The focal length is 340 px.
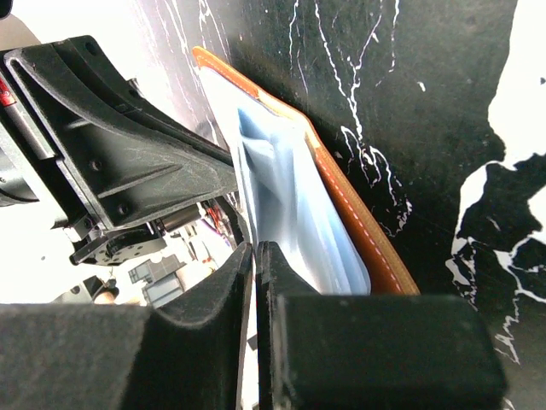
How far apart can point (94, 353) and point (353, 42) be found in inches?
3.39

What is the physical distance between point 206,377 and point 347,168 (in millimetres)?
79

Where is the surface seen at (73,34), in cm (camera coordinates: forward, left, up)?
(49.5, 29.8, 25.9)

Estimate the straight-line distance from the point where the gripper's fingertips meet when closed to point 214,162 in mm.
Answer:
58

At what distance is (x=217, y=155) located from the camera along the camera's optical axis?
0.192 metres

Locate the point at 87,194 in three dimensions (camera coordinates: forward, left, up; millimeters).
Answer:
(178, 100, 7)

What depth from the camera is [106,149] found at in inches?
6.94

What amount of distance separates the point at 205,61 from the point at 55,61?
0.239ft

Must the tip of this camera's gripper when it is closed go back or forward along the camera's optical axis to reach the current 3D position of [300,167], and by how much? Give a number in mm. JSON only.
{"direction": "back", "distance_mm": 28}

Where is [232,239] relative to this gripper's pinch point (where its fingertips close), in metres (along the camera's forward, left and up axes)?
(0.235, 0.039, -0.019)

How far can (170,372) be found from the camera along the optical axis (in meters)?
0.045

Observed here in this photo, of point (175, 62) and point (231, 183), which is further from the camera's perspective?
point (175, 62)

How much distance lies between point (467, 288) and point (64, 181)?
0.197 meters

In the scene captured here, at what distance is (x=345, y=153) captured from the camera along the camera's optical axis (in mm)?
111

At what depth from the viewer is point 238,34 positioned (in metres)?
0.139

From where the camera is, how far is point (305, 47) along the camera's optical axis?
10.4 centimetres

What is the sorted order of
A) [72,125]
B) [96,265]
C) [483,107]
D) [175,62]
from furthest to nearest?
[96,265]
[175,62]
[72,125]
[483,107]

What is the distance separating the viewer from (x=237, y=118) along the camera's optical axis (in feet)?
0.482

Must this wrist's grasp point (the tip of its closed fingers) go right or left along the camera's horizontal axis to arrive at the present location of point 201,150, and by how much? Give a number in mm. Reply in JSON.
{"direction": "left", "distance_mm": 33}

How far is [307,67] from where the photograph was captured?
0.107 metres

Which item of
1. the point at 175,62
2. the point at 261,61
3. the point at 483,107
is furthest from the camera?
the point at 175,62

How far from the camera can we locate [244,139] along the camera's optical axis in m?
0.136

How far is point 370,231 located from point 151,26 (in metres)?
0.258

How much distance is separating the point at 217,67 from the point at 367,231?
0.100 m

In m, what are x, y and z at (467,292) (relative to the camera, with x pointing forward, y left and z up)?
(0.091, -0.053, -0.023)

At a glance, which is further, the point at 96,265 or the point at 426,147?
the point at 96,265
